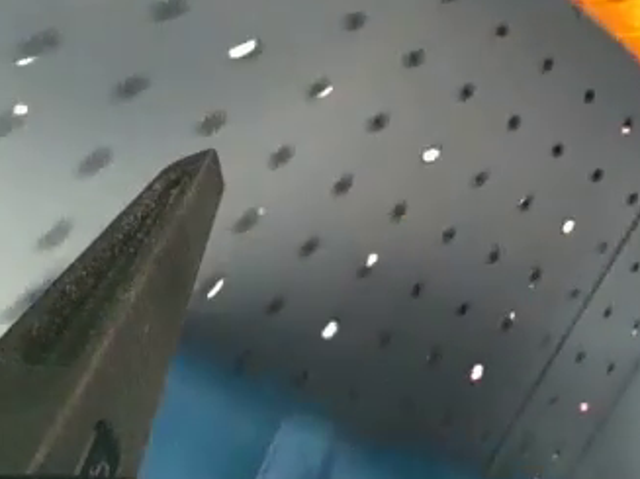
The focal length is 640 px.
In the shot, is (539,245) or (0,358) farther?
(539,245)

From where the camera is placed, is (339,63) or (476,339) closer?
(339,63)

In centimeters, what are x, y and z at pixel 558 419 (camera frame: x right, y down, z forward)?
(11.9, 9.0, 30.5)

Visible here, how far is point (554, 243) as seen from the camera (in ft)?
0.88

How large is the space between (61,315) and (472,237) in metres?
0.19

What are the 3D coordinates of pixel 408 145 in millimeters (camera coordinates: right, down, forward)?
(33, -35, 231)

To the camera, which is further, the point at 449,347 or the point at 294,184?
the point at 449,347

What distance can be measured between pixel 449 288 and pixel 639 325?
0.379 ft

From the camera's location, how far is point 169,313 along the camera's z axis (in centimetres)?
10.5

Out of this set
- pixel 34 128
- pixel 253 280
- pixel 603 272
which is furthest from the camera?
pixel 603 272

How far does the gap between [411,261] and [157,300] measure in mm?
162

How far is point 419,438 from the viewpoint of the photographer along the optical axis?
0.28m

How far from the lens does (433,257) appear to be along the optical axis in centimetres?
25.2

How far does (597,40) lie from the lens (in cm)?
23.6

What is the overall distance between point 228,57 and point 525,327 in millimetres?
172

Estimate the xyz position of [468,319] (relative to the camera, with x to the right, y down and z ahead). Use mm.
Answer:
(64, 34, 269)

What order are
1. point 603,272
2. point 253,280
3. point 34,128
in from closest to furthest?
point 34,128
point 253,280
point 603,272

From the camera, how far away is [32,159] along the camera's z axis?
0.662 feet

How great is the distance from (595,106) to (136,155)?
17.6 cm

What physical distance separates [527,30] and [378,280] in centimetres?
11.1

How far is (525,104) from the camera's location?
0.24 m

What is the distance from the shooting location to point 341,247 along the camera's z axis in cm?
24.0

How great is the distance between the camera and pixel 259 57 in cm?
20.7
